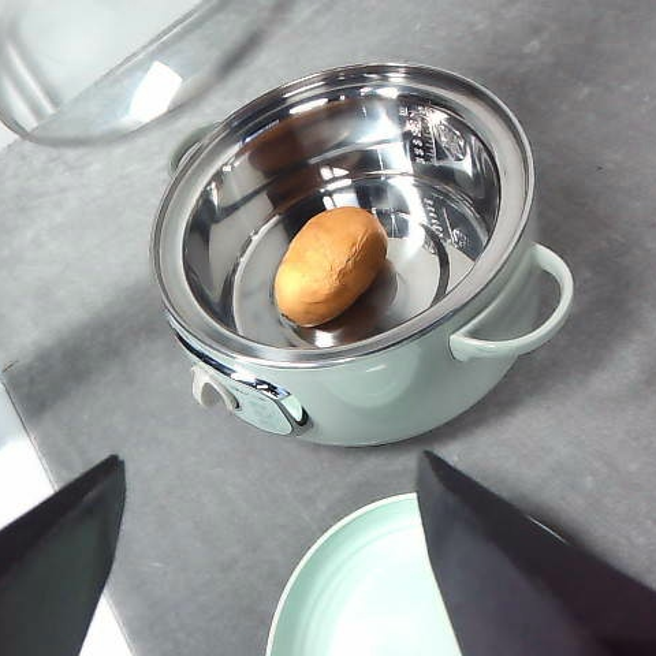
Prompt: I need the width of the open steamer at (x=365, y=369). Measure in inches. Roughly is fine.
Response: 9 inches

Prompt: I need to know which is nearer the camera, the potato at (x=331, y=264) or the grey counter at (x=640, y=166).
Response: the potato

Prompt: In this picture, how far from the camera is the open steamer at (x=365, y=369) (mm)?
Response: 332 millimetres

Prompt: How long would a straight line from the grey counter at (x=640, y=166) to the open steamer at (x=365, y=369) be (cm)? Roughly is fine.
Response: 31 centimetres

